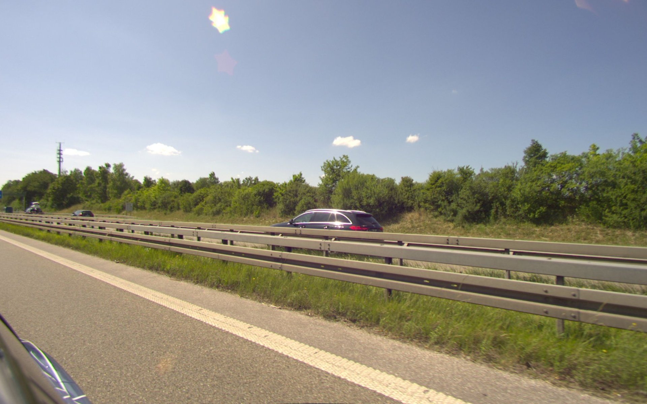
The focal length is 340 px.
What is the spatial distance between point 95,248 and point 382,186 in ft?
98.6

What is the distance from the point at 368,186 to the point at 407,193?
4204 millimetres

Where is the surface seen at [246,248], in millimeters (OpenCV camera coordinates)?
(-2387, 1531, 11116)

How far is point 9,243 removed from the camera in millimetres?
14513

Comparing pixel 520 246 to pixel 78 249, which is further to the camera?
pixel 78 249

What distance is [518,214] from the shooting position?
27210 mm

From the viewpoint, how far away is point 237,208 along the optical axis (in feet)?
173

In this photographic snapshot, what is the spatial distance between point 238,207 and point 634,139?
45.5m

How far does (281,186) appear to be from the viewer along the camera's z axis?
156ft

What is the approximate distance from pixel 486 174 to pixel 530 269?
1173 inches

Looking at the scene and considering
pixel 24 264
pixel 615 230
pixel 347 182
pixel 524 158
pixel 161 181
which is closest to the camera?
pixel 24 264

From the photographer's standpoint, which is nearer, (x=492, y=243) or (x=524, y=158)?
(x=492, y=243)

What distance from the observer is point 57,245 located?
1287 cm

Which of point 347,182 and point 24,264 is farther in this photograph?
point 347,182

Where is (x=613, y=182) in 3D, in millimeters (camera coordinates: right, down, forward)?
(21017, -1286, 23991)

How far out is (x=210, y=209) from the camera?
58358mm

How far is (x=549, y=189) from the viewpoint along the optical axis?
2847cm

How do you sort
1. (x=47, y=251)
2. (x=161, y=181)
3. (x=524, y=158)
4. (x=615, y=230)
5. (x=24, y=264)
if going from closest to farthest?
(x=24, y=264), (x=47, y=251), (x=615, y=230), (x=524, y=158), (x=161, y=181)

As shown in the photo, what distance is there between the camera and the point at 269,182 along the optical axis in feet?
170

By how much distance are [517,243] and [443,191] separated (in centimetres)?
2848

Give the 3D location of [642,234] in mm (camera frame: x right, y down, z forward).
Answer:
(21157, 2144, 21974)

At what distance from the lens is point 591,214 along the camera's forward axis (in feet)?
80.7

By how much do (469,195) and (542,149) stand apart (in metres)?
6.93
